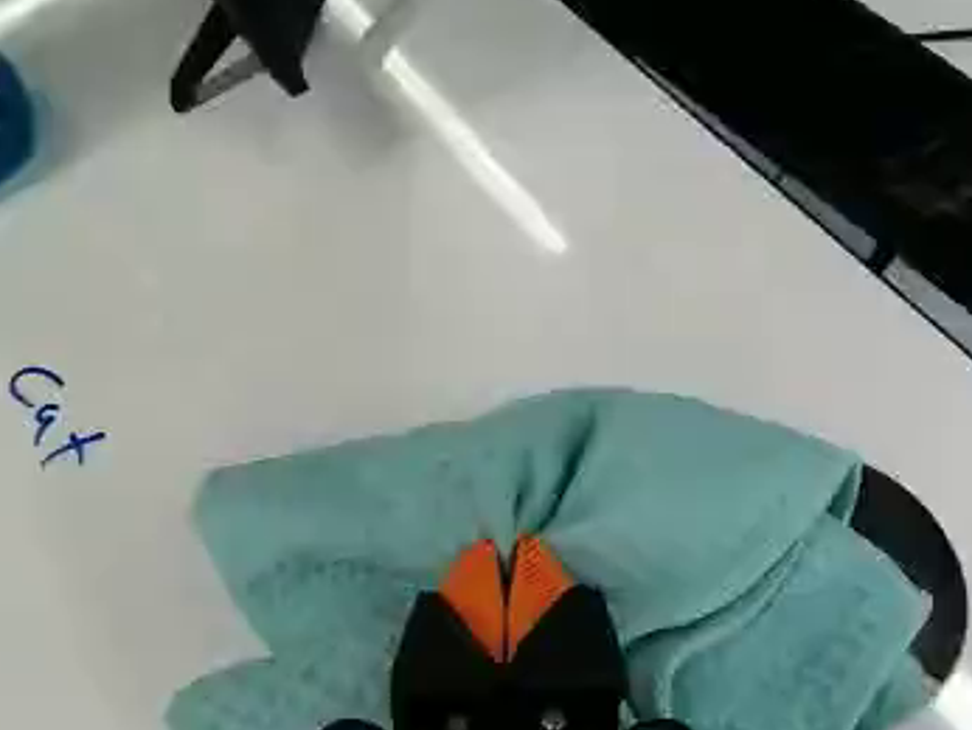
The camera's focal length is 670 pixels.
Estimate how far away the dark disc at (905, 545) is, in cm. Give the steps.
Actual span ≈ 6.4 cm
Edge pixels: (868, 466), (960, 659)
Apparent span = sqrt((960 - 868)^2 + (659 - 466)^2) = 214 px
Depth = focal length * actual span / apparent span = 670 * 6.4 / 214 = 20.0 cm
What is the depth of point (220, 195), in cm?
30.0
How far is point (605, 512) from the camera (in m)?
0.191
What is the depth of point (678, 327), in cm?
25.0
